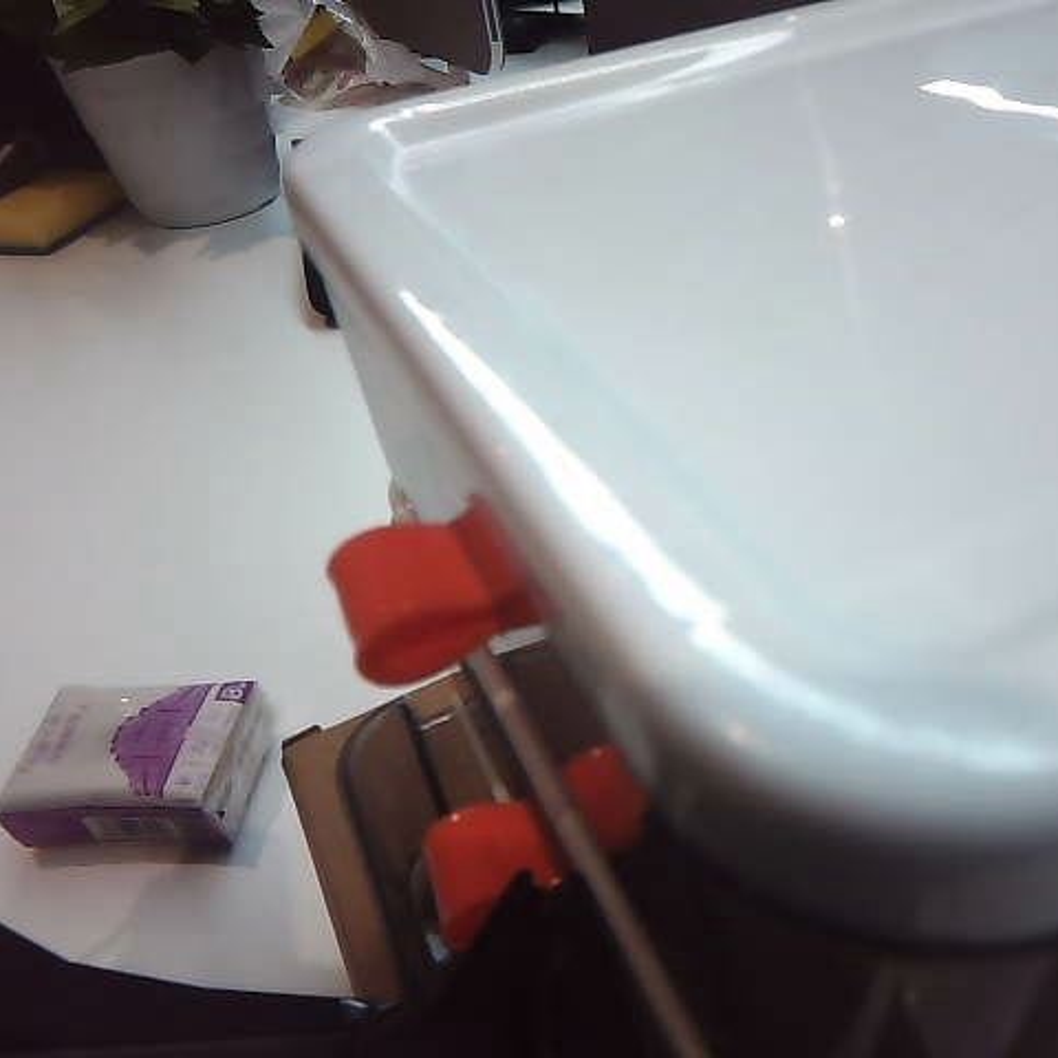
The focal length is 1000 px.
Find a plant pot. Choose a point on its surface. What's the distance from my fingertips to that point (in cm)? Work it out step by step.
Where the fingertips would meet: pixel (551, 915), depth ≈ 9.6 cm
Plant pot: pixel (179, 126), depth ≈ 76.2 cm
Ahead = object depth - fingertip depth = 76.2 - 9.6 = 66.6 cm
Right of the fingertips ≈ -34.3 cm
Down from the fingertips ≈ -33.9 cm
Total distance = √(ahead² + right² + down²) = √(66.6² + (-34.3)² + (-33.9)²) = 82.2 cm
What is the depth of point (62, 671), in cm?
42.1
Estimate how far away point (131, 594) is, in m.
0.457
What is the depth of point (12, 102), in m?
0.859
